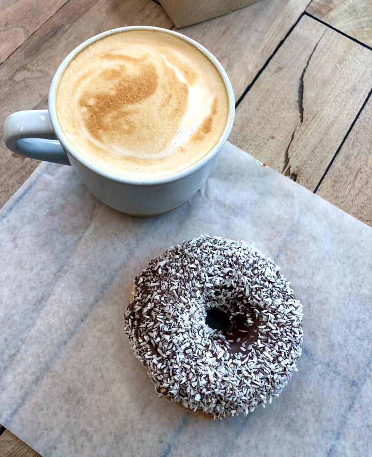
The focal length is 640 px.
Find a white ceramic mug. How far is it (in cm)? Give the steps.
Position in the image: (98, 179)
Edge pixels: (5, 126), (208, 173)
Size in pixels = √((208 - 5)² + (173 - 126)²) = 208 px
Physical size ≈ 11.0 cm
Depth = focal length · physical size / size in pixels = 640 · 11.0 / 208 = 33.8 cm
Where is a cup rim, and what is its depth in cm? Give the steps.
Position in the image: (118, 176)
Edge pixels: (48, 103), (232, 120)
Size in pixels = √((232 - 48)² + (120 - 103)²) = 185 px
Physical size ≈ 9.5 cm
Depth = focal length · physical size / size in pixels = 640 · 9.5 / 185 = 32.9 cm
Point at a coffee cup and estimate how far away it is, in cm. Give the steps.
Position in the image: (132, 119)
Edge pixels: (5, 137), (233, 103)
Size in pixels = √((233 - 5)² + (137 - 103)²) = 231 px
Physical size ≈ 12.1 cm
Depth = focal length · physical size / size in pixels = 640 · 12.1 / 231 = 33.5 cm
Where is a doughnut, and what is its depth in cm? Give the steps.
Position in the image: (214, 325)
Edge pixels: (165, 253), (267, 401)
Size in pixels = √((267 - 165)² + (401 - 253)²) = 180 px
Physical size ≈ 10.0 cm
Depth = focal length · physical size / size in pixels = 640 · 10.0 / 180 = 35.6 cm
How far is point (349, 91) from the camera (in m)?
0.441
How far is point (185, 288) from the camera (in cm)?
35.8
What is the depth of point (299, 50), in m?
0.449
